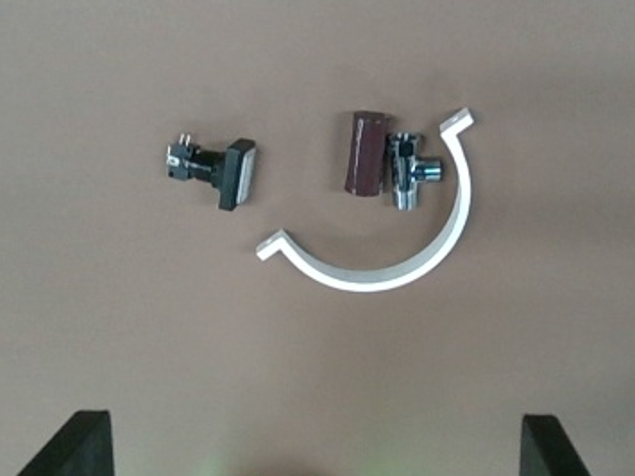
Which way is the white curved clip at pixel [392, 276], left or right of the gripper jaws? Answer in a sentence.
Measured against the claw, the white curved clip at pixel [392, 276] lies right.
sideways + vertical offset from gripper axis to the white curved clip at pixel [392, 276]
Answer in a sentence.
To line the gripper up with the white curved clip at pixel [392, 276] in its own frame, it should move 3.6 cm to the right and 4.2 cm down.
